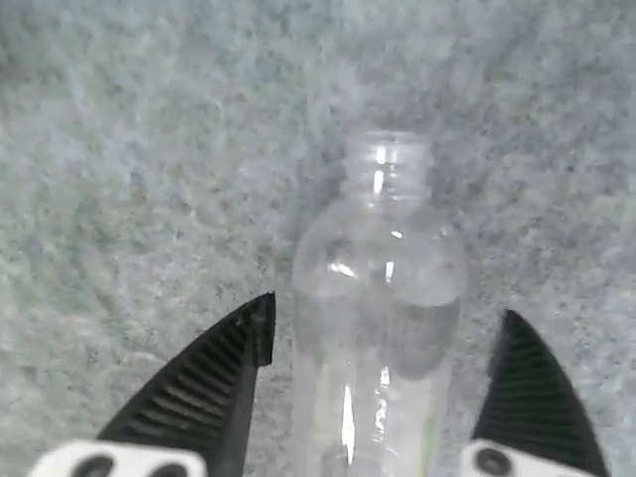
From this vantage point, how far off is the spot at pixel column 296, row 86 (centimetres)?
Approx. 11.8 centimetres.

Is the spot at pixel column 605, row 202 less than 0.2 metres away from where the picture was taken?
Yes.

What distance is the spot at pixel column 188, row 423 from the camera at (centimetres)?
Approx. 8.3 centimetres.

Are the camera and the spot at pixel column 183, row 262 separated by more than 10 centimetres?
Yes.

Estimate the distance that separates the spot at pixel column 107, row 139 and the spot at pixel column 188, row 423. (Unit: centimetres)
Approx. 7.9 centimetres.

